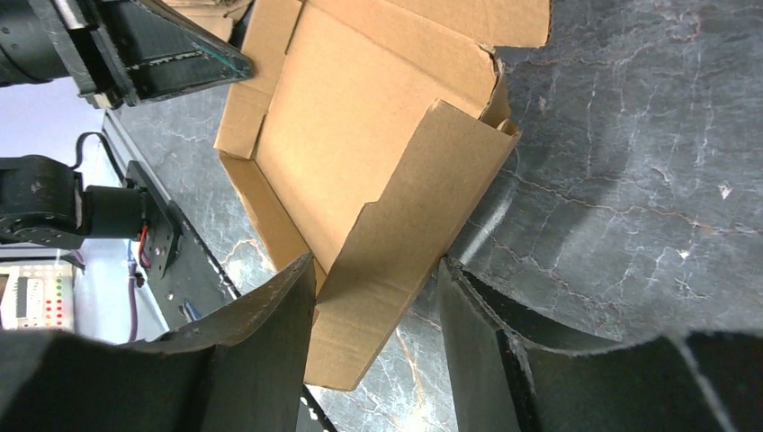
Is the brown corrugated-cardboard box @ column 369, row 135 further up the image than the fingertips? yes
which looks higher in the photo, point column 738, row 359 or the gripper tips the gripper tips
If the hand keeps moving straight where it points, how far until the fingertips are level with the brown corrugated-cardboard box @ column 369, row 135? 0.084 m
